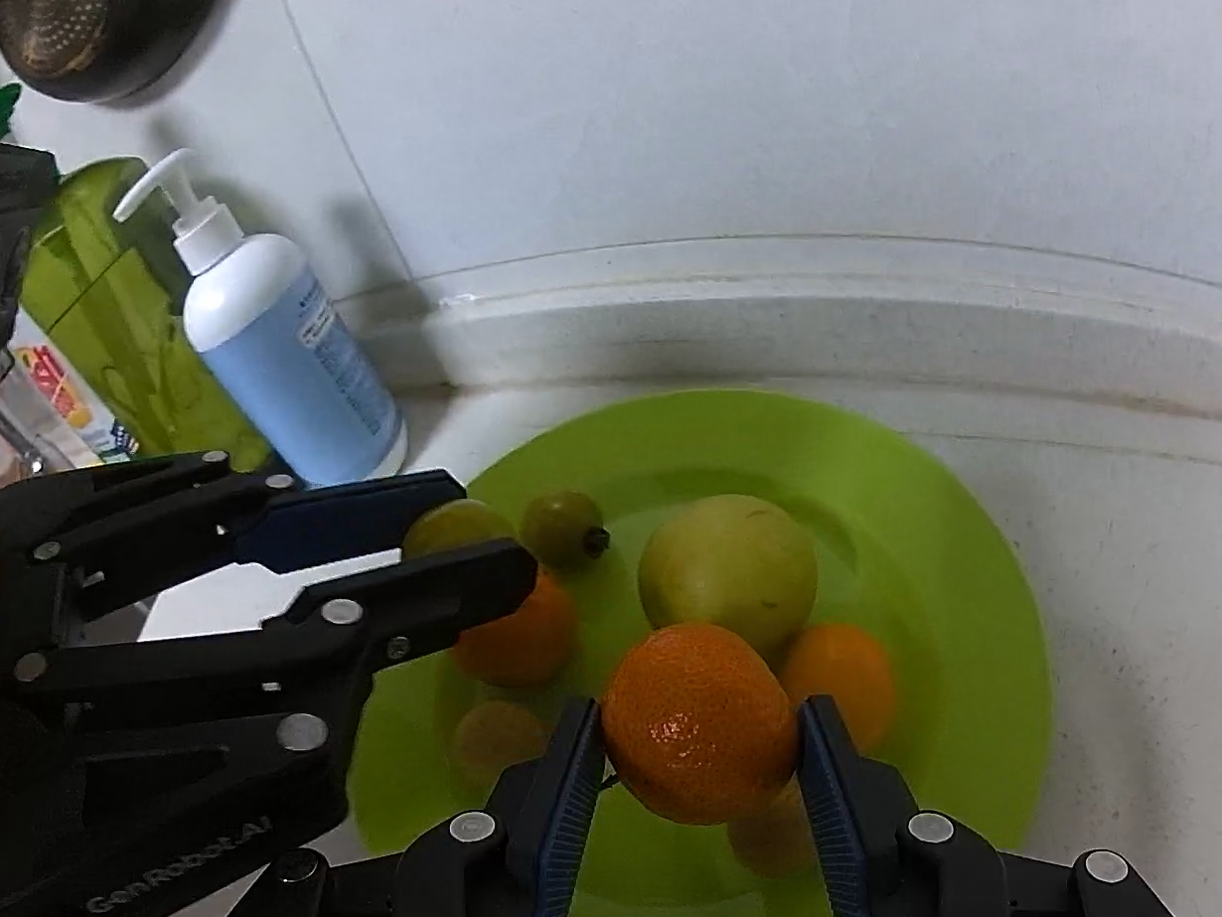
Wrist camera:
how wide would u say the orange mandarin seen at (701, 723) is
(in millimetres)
About 36 mm
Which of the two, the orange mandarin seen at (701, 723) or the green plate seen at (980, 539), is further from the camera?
The green plate
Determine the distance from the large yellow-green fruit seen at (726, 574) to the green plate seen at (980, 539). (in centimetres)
About 8.4 cm
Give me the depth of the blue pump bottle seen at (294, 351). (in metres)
About 0.194 m
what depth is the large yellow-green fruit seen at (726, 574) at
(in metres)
About 0.152 m
